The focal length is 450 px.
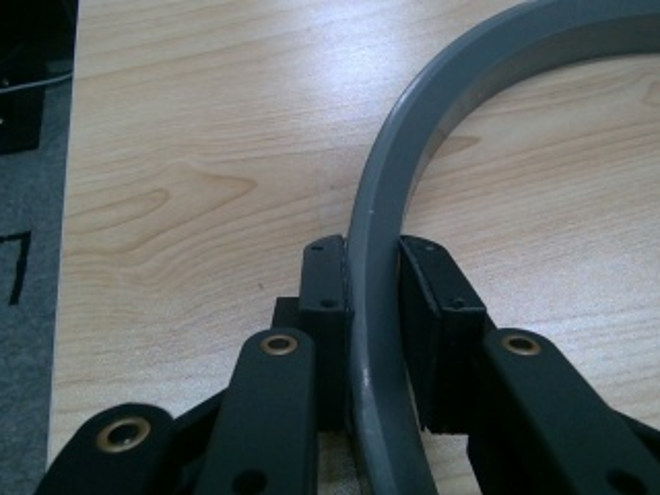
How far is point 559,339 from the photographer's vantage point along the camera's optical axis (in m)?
0.109

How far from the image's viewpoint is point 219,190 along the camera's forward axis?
0.133m

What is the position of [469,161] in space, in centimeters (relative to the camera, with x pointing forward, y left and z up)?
(13.8, -4.3, 2.7)

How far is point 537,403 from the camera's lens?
0.189 feet

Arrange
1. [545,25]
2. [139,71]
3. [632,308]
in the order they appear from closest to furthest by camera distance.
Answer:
1. [632,308]
2. [545,25]
3. [139,71]

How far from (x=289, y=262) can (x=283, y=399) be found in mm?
64

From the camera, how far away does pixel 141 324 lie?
0.111 metres

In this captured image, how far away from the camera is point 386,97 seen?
15.4 cm

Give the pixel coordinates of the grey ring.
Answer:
[380,256]

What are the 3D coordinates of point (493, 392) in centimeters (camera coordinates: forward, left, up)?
(6.5, -2.4, -2.1)

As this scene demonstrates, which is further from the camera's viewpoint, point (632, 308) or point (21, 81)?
point (21, 81)

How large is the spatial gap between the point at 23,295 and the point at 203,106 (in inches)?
34.72

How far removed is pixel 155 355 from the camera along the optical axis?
107mm

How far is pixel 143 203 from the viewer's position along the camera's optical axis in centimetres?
13.1

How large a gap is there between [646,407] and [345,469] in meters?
0.073

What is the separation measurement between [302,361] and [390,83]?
120 mm

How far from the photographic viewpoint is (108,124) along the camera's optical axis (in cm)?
14.7

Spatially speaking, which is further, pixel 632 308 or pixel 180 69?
pixel 180 69
